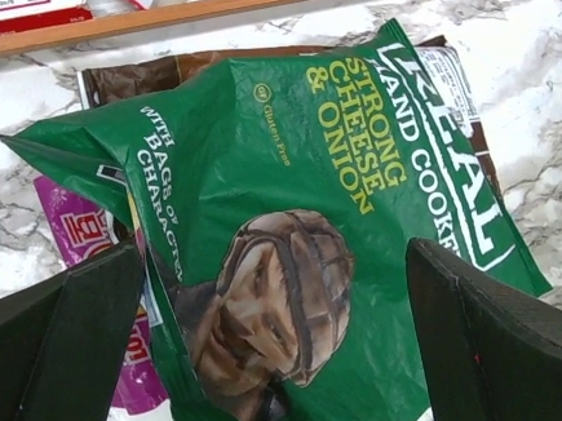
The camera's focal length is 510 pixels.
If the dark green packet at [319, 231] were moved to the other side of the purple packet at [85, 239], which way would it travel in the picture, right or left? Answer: left
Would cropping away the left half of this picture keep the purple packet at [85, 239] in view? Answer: no
